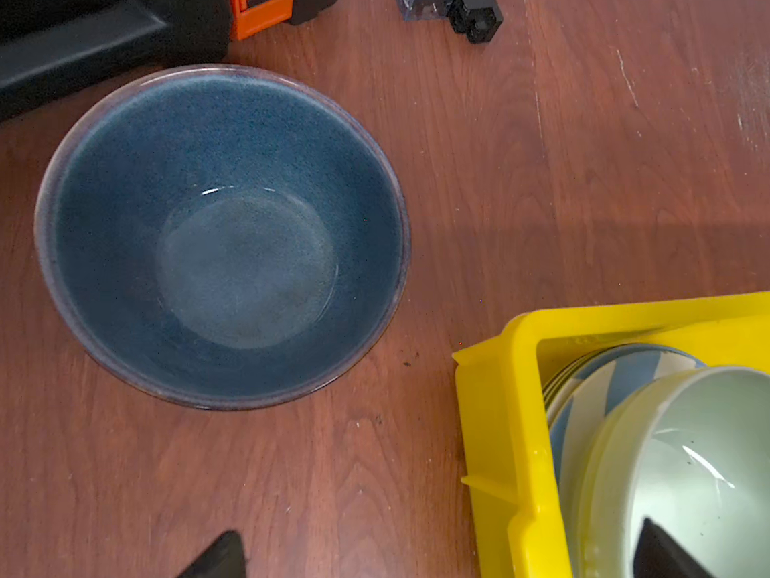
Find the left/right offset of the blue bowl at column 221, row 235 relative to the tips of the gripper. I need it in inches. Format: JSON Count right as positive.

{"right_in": -4.6}

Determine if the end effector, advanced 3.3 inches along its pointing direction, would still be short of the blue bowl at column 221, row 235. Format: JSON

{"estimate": true}

